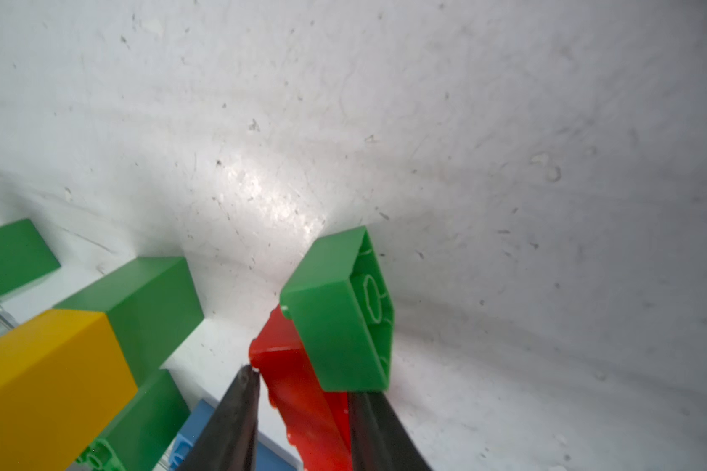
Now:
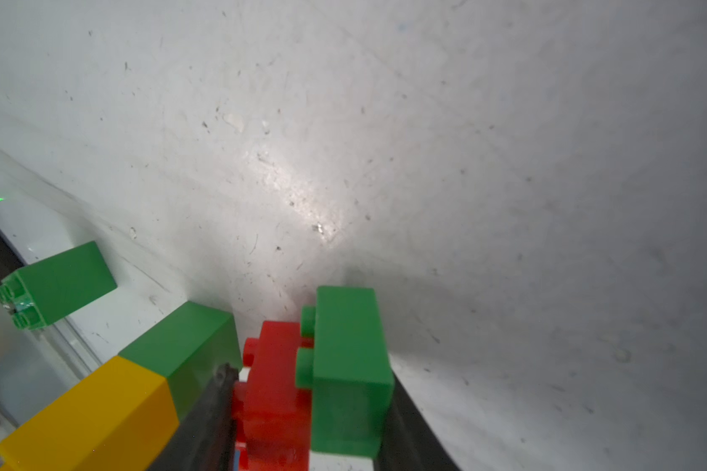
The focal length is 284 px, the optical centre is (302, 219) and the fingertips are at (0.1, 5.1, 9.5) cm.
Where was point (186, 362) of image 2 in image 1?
[129, 297]
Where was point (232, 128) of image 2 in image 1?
[152, 34]
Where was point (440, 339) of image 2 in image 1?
[389, 214]
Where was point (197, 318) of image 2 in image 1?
[145, 266]
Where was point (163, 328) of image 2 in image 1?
[105, 280]
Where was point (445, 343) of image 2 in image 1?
[394, 218]
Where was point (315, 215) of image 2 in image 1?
[249, 111]
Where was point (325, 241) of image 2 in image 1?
[263, 139]
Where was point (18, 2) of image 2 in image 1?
out of view
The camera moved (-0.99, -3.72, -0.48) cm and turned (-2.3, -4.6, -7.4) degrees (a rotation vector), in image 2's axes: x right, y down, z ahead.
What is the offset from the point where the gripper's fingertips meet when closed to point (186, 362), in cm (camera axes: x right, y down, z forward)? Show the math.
In image 1: (129, 297)
Lens distortion: small
Without the rotation = (129, 297) rotated by (2.3, 4.6, 7.4) degrees = (153, 262)
Disparity in y = 262 - 362 = -100 px
Pixels from centre = 262 - 219 = 43 px
Depth = (focal length × move down - pixels from centre × move ahead) / disparity = (284 × (-3.72) - 43 × (-0.48)) / (-100) = (-1056.48 - (-20.64)) / (-100) = -1035.84 / (-100) = 10.4 cm
Right of the camera ≈ -4.3 cm
Down from the camera ≈ 4.9 cm
From the fingertips = (right, down, depth) - fingertips = (-4.3, 4.9, 10.4) - (0.1, 5.1, 9.5) = (-4.4, -0.2, 0.9) cm
Between the fingers? maybe
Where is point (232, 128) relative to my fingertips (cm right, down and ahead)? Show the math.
In image 1: (152, 34)
Lens distortion: small
Without the rotation = (152, 34) rotated by (2.3, 4.6, 7.4) degrees = (201, 8)
Disparity in y = 8 - 128 = -120 px
Pixels from centre = 8 - 219 = -211 px
Depth = (focal length × move down - pixels from centre × move ahead) / disparity = (284 × (-3.72) - (-211) × (-0.48)) / (-120) = (-1056.48 - 101.28) / (-120) = -1157.76 / (-120) = 9.6 cm
Right of the camera ≈ -2.4 cm
Down from the camera ≈ -2.9 cm
From the fingertips = (right, down, depth) - fingertips = (-2.4, -2.9, 9.6) - (0.1, 5.1, 9.5) = (-2.5, -8.0, 0.1) cm
Between the fingers? no
